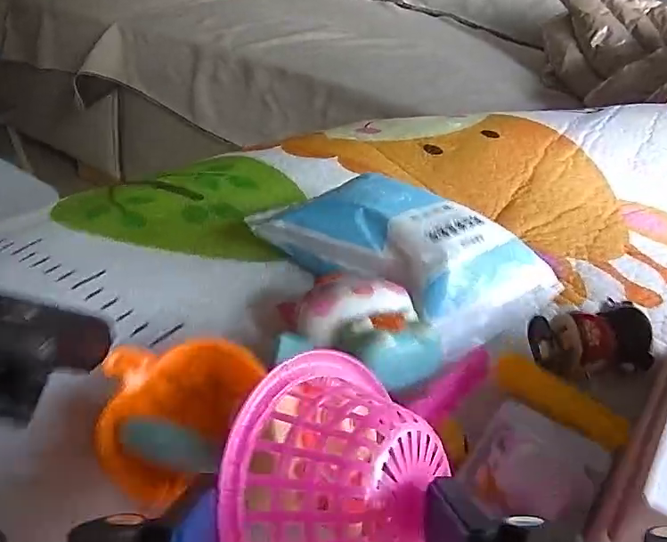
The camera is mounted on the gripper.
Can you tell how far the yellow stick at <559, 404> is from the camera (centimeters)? 25.0 centimeters
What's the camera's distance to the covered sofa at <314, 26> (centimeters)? 114.6 centimeters
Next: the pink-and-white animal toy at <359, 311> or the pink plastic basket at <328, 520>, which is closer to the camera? The pink plastic basket
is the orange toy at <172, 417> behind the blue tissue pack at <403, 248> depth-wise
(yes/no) No
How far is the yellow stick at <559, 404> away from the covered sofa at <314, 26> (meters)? 1.030 meters
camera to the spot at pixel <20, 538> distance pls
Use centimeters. 17.9 centimeters
